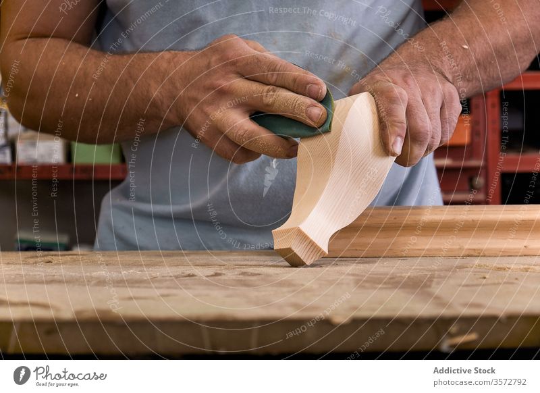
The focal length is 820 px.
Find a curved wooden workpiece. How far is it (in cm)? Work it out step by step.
Pixel: (334, 180)
Endpoints: (292, 264), (373, 100)
Size in the image = √((373 − 292)² + (264 − 100)²) = 183 px
Real size ≈ 19.8 cm
Distance from the camera = focal length × real size / size in the image = 820 × 19.8 / 183 = 88.7 cm
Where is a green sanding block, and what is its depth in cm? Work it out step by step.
Pixel: (295, 125)
Endpoints: (255, 122), (333, 116)
Size in the image = √((333 − 255)² + (122 − 116)²) = 78 px
Real size ≈ 8.6 cm
Distance from the camera = focal length × real size / size in the image = 820 × 8.6 / 78 = 90.4 cm
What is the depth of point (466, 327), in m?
0.663
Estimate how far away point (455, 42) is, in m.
1.043
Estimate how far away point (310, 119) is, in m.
0.874
